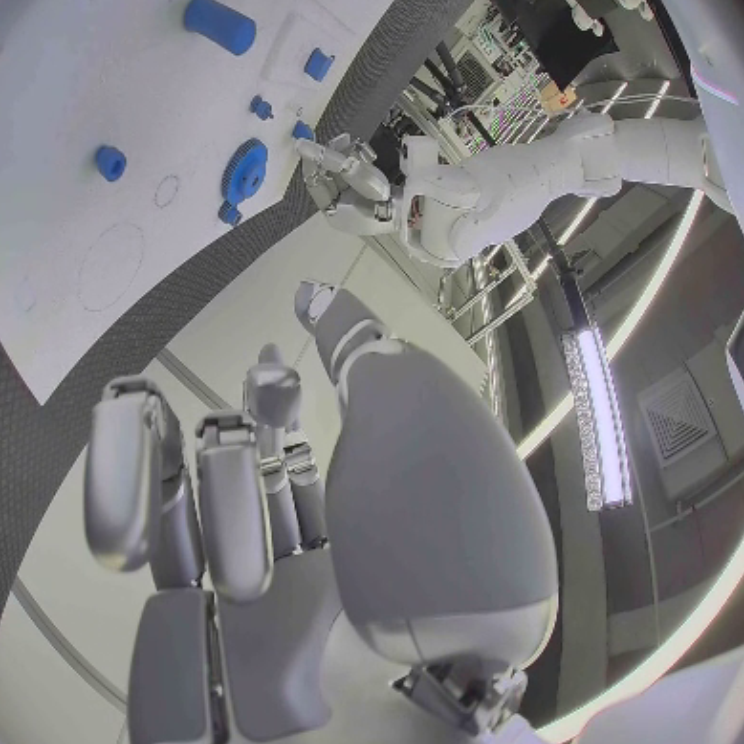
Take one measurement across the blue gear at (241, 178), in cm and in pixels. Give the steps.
Real span ~ 6.0 cm
Edge pixels: (230, 201), (260, 141)
Span in pixels = sqrt((260 - 230)**2 + (201 - 141)**2) = 67 px
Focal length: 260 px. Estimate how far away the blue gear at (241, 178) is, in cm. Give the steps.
Distance = focal length * real span / span in pixels = 260 * 6.0 / 67 = 23.3 cm
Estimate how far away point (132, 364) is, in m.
0.256
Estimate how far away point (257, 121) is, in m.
0.191
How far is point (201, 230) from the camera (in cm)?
24.1
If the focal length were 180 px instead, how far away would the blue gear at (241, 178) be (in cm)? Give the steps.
Distance = focal length * real span / span in pixels = 180 * 6.0 / 67 = 16.1 cm
